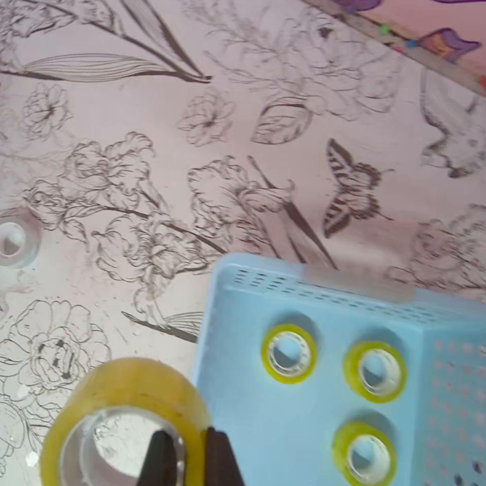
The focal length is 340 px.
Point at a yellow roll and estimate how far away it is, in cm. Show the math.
Position in the image: (371, 478)
Endpoints: (343, 477), (385, 435)
Size in pixels = √((385 − 343)² + (477 − 435)²) = 59 px
True size ≈ 4.8 cm
Depth = focal length × true size ÷ size in pixels = 340 × 4.8 ÷ 59 = 27.7 cm
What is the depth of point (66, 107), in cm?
37.5
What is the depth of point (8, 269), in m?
0.348
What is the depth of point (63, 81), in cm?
38.1
